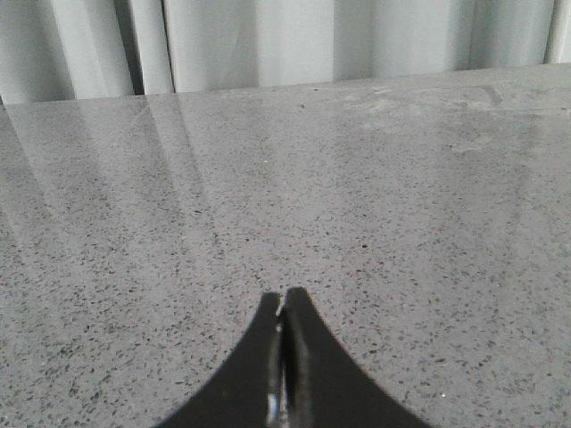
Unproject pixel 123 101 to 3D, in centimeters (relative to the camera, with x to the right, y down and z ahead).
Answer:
(-22.3, -14.4, 62.0)

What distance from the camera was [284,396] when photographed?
11.4 centimetres

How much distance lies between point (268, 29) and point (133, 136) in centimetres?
24.7

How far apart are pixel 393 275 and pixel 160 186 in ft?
0.692

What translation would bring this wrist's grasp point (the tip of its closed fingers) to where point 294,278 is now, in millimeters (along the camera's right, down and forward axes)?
(4, 10, 129)

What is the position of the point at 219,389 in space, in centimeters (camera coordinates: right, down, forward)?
(-1.0, 3.0, 7.2)

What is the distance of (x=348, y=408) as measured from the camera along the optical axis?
65 mm

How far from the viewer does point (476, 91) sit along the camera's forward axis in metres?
0.531

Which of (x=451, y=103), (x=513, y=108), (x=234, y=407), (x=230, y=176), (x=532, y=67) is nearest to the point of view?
(x=234, y=407)

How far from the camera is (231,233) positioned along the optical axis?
0.293m

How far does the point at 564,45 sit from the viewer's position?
1.962 ft

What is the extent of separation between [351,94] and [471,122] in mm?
171

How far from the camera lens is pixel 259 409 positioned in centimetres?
6.5

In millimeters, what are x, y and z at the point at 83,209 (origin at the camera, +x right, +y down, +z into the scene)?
(-152, 5, 338)

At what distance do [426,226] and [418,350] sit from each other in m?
0.105

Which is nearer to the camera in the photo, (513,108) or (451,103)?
(513,108)

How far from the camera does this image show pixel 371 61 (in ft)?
2.049

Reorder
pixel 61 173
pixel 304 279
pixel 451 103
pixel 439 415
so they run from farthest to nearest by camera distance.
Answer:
pixel 451 103 > pixel 61 173 > pixel 304 279 > pixel 439 415

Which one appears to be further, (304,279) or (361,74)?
(361,74)

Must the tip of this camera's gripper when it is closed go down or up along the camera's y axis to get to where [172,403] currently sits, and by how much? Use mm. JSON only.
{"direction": "down", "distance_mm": 50}

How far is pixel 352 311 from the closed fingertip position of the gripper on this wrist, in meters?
0.110

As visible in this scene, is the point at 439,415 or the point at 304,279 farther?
the point at 304,279

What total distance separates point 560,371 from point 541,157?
0.228 metres

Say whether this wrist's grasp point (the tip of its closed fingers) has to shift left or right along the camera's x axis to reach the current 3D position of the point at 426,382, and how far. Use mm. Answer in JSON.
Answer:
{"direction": "right", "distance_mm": 55}

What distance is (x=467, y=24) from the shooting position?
60.4 cm

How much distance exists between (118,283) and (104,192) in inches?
5.29

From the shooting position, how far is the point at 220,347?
0.672 ft
